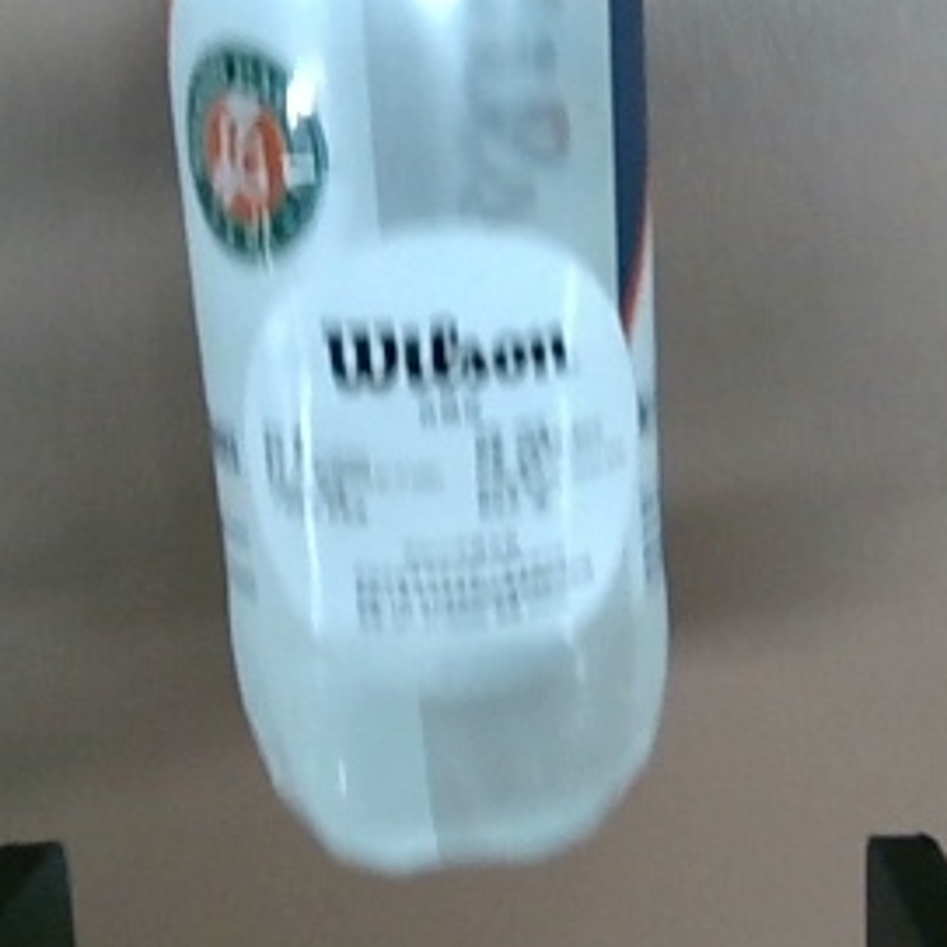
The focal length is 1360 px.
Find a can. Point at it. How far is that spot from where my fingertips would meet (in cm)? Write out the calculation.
Where the fingertips would meet: at (471, 861), depth ≈ 16.4 cm
Can: at (428, 228), depth ≈ 18.6 cm
Forward = object depth - fingertip depth = 18.6 - 16.4 = 2.2 cm
Right of the fingertips ≈ -0.7 cm
Down from the fingertips ≈ -7.9 cm
Distance = √(forward² + right² + down²) = √(2.2² + (-0.7)² + (-7.9)²) = 8.2 cm
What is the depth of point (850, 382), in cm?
26.5
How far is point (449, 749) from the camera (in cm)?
20.9
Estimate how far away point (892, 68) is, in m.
0.249
